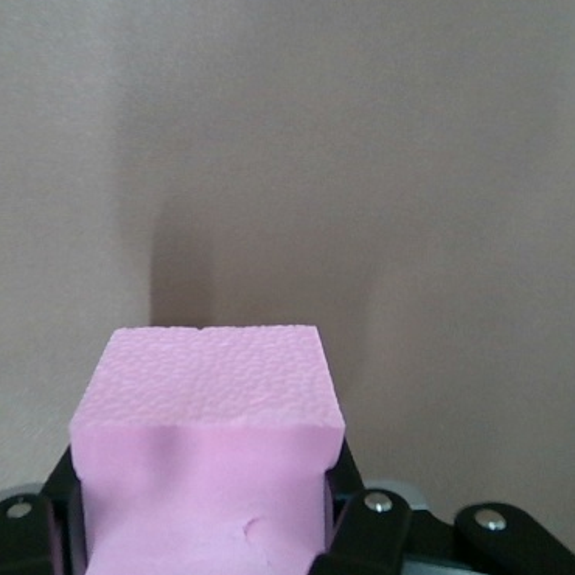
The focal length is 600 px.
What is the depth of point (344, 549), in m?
0.096
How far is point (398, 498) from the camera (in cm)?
11.6
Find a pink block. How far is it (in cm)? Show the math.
Position in the image: (207, 431)
Opposite edges: (73, 462), (333, 462)
Size in pixels = 333 - 73 = 260 px
True size: about 5.5 cm
Depth = focal length * true size / size in pixels = 600 * 5.5 / 260 = 12.7 cm
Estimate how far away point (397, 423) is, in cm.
21.8
